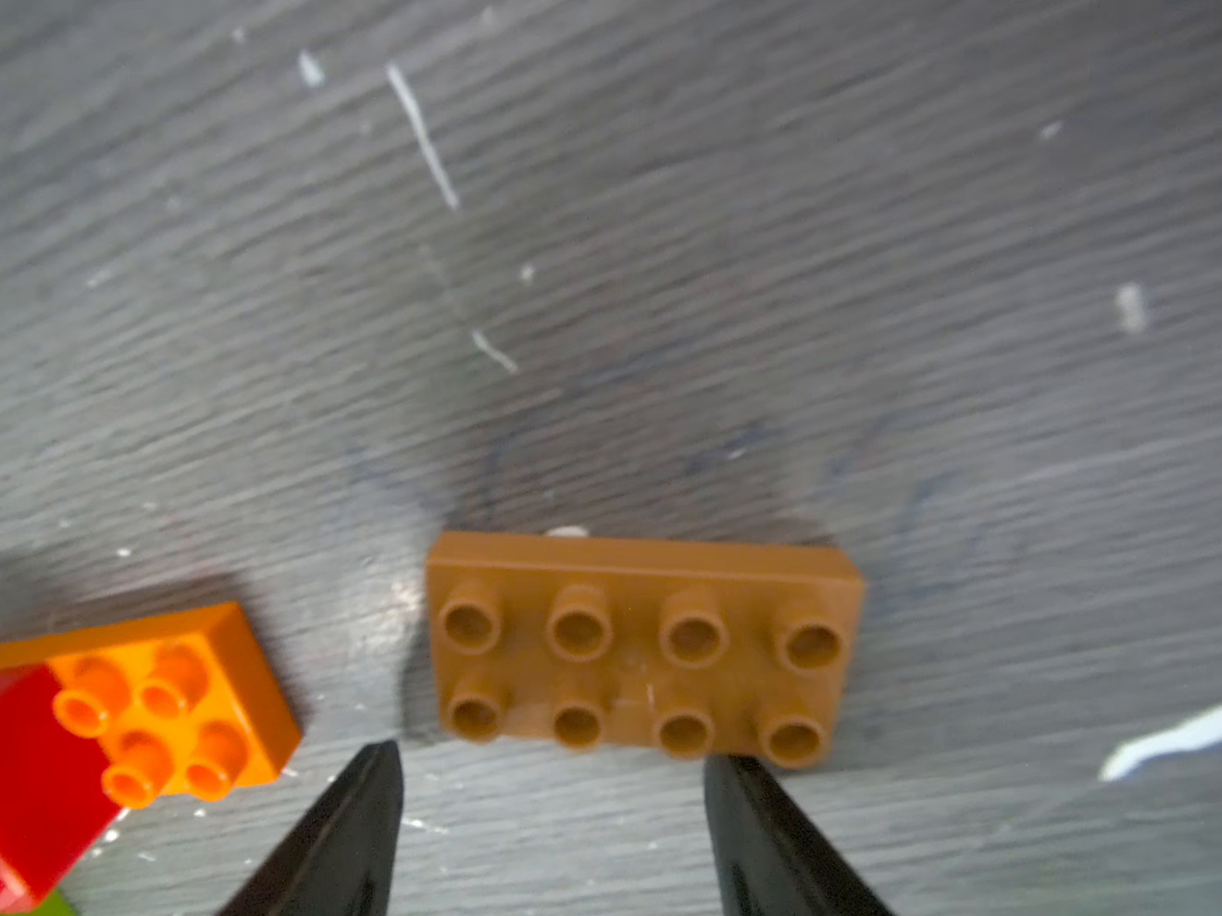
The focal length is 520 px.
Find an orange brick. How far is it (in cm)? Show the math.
Position in the image: (168, 682)
Edge pixels: (100, 627), (132, 806)
Apparent size = sqrt((132 - 100)^2 + (806 - 627)^2) = 182 px
Real size ≈ 3.2 cm
Depth = focal length * real size / apparent size = 520 * 3.2 / 182 = 9.1 cm
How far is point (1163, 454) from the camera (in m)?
0.069
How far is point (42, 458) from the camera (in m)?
0.088
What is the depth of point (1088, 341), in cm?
6.5
